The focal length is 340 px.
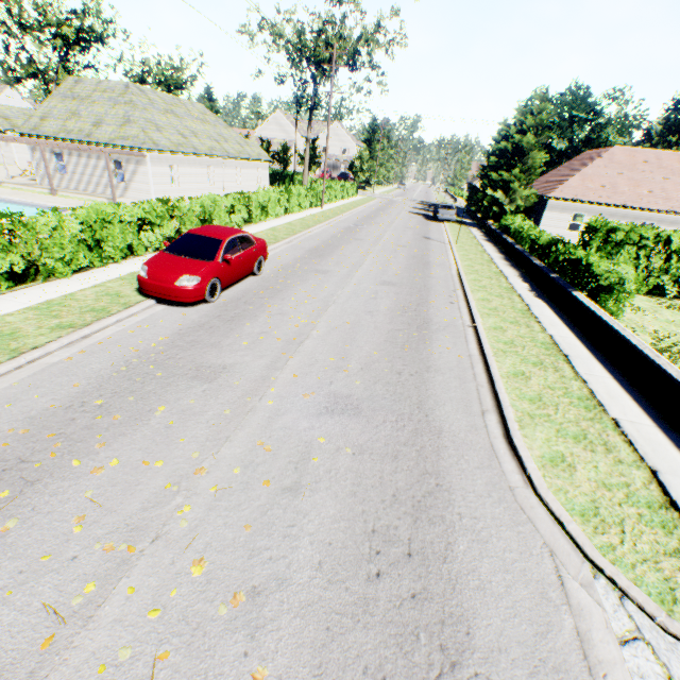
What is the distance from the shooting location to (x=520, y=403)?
6.71 metres

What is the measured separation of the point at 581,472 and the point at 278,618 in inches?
188

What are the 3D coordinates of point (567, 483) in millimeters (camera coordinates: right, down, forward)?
(3341, 2111, 4984)

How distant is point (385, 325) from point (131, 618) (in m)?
7.83

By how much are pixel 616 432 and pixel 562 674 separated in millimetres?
4548

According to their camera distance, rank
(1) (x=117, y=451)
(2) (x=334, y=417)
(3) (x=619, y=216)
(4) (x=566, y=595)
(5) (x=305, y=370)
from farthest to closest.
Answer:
(3) (x=619, y=216) → (5) (x=305, y=370) → (2) (x=334, y=417) → (1) (x=117, y=451) → (4) (x=566, y=595)

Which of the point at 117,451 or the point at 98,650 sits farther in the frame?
the point at 117,451

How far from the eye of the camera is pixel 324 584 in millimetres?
3516

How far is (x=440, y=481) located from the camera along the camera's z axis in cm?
488

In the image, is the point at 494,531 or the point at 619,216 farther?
the point at 619,216

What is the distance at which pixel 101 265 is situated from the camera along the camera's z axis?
36.6 ft

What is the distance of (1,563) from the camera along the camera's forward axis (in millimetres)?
3387

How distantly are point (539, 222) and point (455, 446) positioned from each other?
2991 cm

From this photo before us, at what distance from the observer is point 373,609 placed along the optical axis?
3.37 m

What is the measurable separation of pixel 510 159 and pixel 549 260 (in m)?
18.5

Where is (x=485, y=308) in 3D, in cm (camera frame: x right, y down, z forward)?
(492, -106, 1153)

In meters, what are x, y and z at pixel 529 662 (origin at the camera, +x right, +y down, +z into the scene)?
(1.74, 2.96, 3.12)

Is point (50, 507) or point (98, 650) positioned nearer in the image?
point (98, 650)

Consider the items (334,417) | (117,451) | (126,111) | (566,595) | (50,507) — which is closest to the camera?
(566,595)

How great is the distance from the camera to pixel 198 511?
4.08 meters

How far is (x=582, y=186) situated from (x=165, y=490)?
35.0 metres

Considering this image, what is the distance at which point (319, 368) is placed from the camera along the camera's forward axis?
7250 mm

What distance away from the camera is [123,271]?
432 inches
